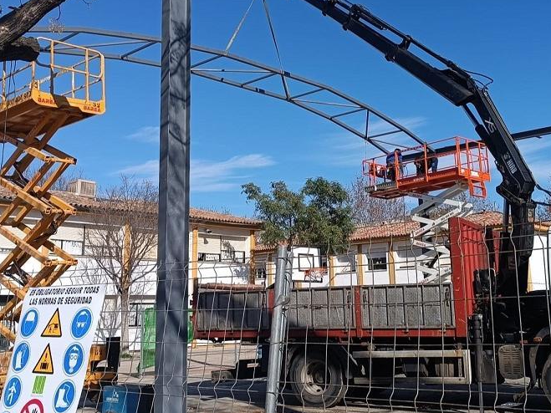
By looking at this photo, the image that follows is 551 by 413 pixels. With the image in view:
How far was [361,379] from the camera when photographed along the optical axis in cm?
1097

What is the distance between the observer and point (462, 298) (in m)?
9.91

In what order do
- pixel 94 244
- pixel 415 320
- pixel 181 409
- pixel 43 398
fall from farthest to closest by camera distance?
pixel 94 244 > pixel 415 320 > pixel 181 409 > pixel 43 398

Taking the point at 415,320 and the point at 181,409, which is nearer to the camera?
the point at 181,409

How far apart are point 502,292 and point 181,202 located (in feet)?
19.8

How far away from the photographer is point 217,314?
12.5 metres

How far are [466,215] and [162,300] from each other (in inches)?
317

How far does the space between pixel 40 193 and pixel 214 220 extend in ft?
60.6

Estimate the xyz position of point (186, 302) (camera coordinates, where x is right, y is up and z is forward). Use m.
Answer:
(-0.96, -1.03, 7.26)

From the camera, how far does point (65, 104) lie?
11956mm

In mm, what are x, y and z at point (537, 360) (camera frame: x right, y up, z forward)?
(3901, -2299, 9864)

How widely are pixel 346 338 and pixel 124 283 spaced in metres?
16.2

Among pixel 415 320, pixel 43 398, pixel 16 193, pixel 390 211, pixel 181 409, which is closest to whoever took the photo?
pixel 43 398

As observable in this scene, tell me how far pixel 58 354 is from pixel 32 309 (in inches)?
21.0

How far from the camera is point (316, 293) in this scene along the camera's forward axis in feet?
37.5

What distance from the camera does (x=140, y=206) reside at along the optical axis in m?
30.2

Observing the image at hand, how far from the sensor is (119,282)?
2650cm

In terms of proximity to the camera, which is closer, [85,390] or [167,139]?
[167,139]

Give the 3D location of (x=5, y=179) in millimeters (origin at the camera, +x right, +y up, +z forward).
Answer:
(-5341, 541, 13411)

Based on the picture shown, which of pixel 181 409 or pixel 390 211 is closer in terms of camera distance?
pixel 181 409

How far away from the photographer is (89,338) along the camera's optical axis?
3875 millimetres

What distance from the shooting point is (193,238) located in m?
31.1

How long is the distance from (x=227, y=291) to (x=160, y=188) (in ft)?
17.1
